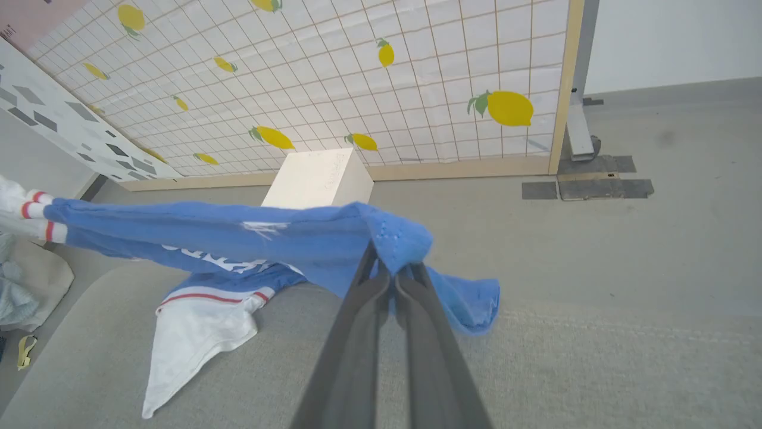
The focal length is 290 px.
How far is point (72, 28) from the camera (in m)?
0.625
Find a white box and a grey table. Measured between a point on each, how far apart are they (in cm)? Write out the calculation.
White box: pixel (318, 179), depth: about 74.4 cm
Grey table: pixel (565, 370), depth: about 20.0 cm
Gap across the image: about 34.5 cm
Depth gap = 74.4 - 20.0 = 54.4 cm
Distance = sqrt(gap across the image^2 + depth gap^2) = sqrt(34.5^2 + 54.4^2) = 64.4 cm
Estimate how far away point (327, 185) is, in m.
0.720
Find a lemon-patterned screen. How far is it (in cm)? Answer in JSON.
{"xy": [357, 71], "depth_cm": 57.6}
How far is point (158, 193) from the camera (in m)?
1.320
